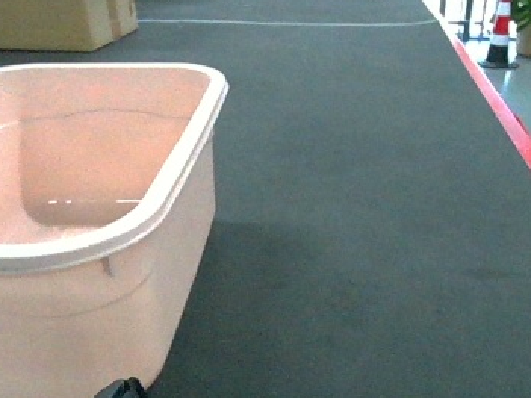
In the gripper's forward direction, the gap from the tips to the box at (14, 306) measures 18 centimetres.
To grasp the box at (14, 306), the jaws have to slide left.
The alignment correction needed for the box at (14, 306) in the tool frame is 18 centimetres left and 11 centimetres down.
